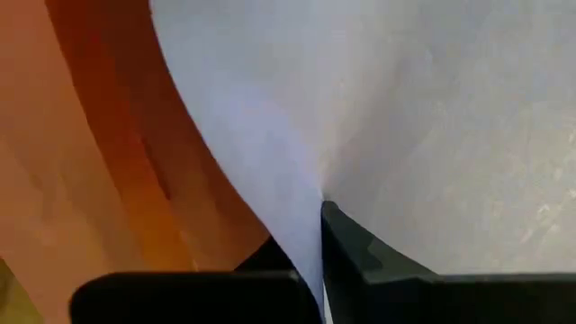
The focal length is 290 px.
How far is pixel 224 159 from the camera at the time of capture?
100 mm

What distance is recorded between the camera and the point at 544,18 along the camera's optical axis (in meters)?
0.102

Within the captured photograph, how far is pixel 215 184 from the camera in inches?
3.99

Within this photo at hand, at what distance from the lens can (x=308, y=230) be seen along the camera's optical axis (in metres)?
0.081

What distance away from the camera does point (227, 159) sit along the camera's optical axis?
0.328 feet

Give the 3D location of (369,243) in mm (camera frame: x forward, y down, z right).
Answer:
(70, 19, 20)

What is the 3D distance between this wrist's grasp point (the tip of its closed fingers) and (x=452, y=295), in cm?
7.5

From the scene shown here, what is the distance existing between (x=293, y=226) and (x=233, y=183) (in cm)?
3.0

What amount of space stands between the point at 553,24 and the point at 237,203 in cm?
12.9

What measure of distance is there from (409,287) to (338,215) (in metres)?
0.048

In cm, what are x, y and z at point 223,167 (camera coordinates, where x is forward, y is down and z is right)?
(10.0, 0.2, -2.2)

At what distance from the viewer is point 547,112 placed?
0.108 m

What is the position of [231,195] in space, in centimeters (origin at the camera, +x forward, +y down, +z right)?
(10.2, 1.1, -2.0)

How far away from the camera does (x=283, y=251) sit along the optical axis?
6.6 cm

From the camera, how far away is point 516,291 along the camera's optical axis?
0.034 metres

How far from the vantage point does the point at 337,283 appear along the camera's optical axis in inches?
2.97

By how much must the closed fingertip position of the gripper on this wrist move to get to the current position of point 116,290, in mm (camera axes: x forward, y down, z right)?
(-75, -3, -31)
